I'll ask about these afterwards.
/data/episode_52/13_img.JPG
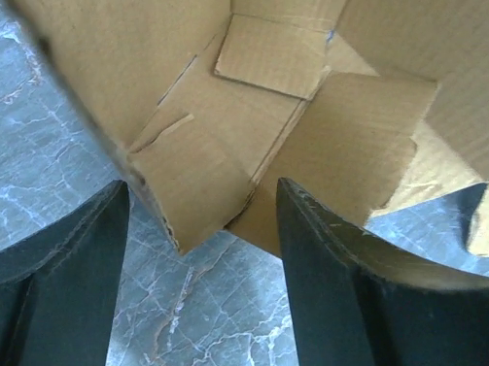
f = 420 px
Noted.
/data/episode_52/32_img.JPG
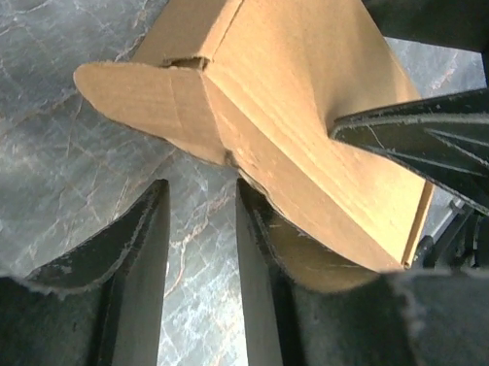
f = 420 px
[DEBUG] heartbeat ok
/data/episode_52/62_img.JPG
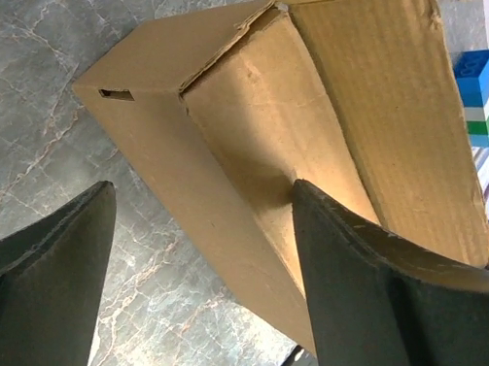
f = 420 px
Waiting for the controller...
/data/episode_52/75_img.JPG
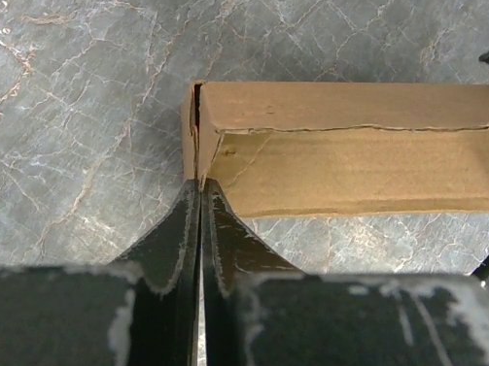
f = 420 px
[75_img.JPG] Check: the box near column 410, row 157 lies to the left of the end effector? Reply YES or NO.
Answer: NO
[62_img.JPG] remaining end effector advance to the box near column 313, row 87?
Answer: 2.4 cm
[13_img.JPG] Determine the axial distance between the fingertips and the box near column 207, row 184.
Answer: 0.7 cm
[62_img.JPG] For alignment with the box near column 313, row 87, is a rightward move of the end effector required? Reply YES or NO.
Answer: YES
